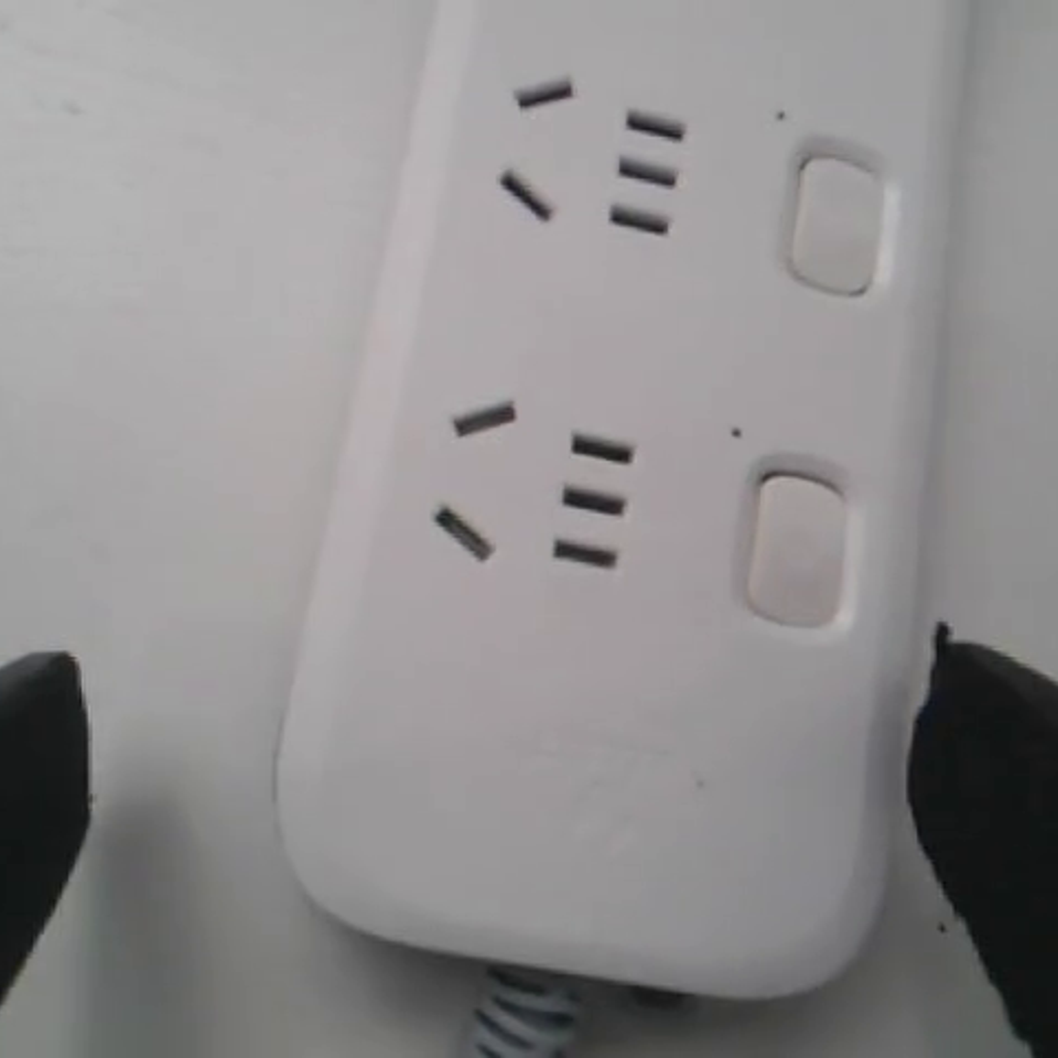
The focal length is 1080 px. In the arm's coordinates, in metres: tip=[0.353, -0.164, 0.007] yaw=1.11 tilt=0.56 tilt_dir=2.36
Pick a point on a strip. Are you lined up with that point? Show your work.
Strip: at (633, 571)
Spot straight below the gripper: (511, 769)
Gap right in the image ≈ 0.015 m
Gap up in the image ≈ 0.022 m
Image right, in the arm's axes = (cos(yaw), sin(yaw)) = (cos(1.11), sin(1.11)) = (0.445, 0.896)
Image up, in the arm's axes = (-sin(yaw), cos(yaw)) = (-0.896, 0.445)
Move = gap right * image right + gap up * image up = 0.015 * (0.445, 0.896) + 0.022 * (-0.896, 0.445) = (-0.013, 0.023) m
New position = tip + move = (0.353, -0.164) + (-0.013, 0.023) = (0.340, -0.141) m
Length of the move = sqrt((-0.013)^2 + 0.023^2) = 0.026 m
Lined up (within 0.02 m)? 0.026 >= 0.02, so no
